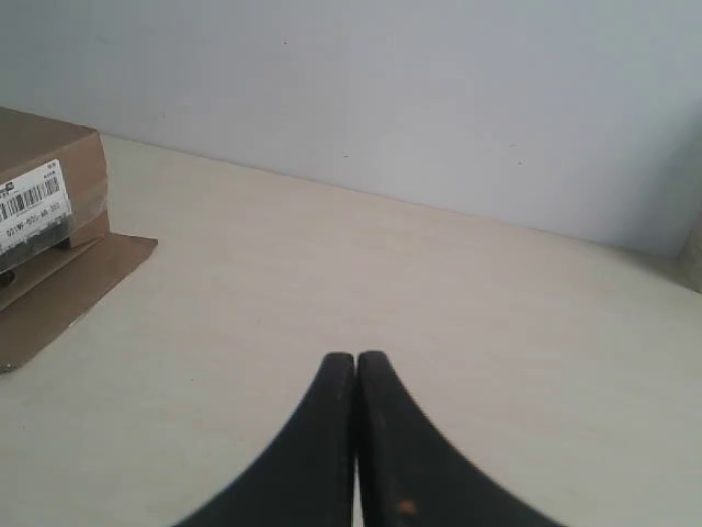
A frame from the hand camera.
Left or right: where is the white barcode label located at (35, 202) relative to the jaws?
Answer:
The answer is left.
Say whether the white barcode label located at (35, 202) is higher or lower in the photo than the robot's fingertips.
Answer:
The white barcode label located at (35, 202) is higher in the photo.
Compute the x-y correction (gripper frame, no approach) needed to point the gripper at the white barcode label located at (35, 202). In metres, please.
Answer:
Shift 0.234 metres to the left and 0.042 metres down.
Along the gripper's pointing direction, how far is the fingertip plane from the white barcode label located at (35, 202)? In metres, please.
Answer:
About 0.297 metres along the axis.
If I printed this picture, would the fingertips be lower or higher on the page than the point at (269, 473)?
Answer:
In the picture, the fingertips appear higher than the point at (269, 473).
